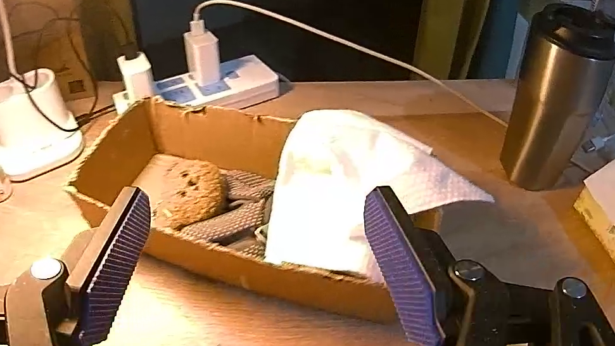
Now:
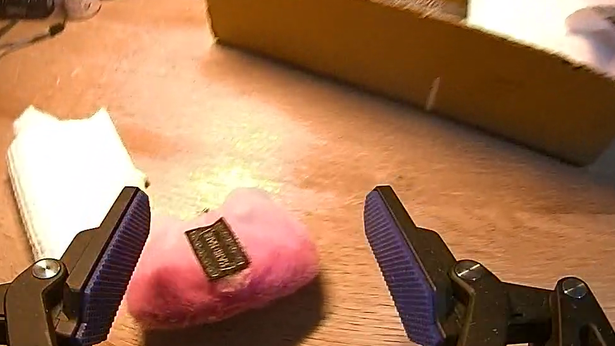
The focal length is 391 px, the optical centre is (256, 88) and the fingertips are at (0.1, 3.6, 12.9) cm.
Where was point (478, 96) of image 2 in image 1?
[278, 286]
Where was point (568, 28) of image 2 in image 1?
[349, 236]
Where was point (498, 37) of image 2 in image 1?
[268, 265]
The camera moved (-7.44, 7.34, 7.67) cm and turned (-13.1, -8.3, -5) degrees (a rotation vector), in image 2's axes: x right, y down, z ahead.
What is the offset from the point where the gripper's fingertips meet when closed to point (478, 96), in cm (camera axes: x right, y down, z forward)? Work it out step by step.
In image 1: (278, 286)
Lens distortion: too large to triangulate
Estimated depth ~ 17.6 cm
Right of the camera ~ 11.3 cm
Down from the camera ~ 0.4 cm
From the fingertips = (right, down, depth) - fingertips = (11.3, 0.4, 17.6) - (0.1, 3.6, 12.9) = (11.2, -3.2, 4.7) cm
Between the fingers? no
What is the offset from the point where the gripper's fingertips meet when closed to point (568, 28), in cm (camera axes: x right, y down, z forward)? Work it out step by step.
In image 1: (349, 236)
Lens distortion: too large to triangulate
Estimated depth ~ 14.6 cm
Right of the camera ~ 15.5 cm
Down from the camera ~ -3.0 cm
From the fingertips = (right, down, depth) - fingertips = (15.5, -3.0, 14.6) - (0.1, 3.6, 12.9) = (15.4, -6.6, 1.7) cm
Between the fingers? no
